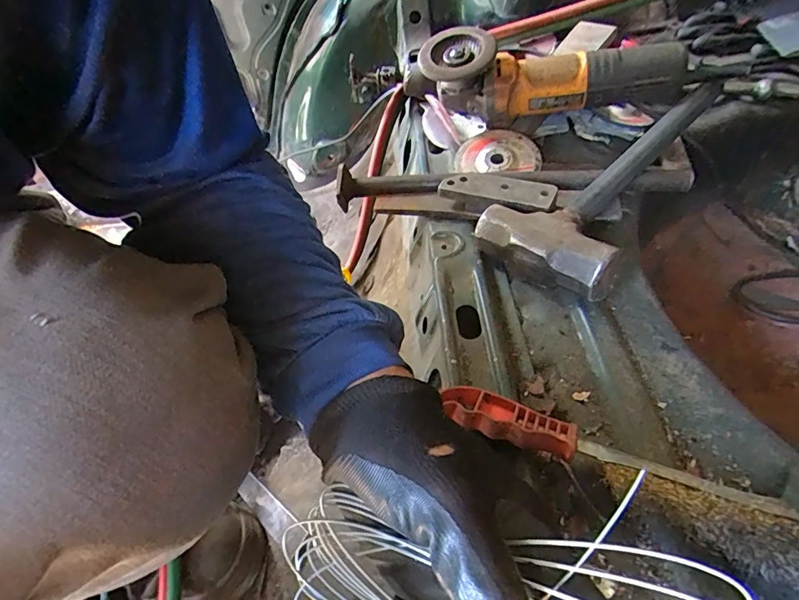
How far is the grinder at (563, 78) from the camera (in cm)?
54.7
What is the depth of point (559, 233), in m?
0.430
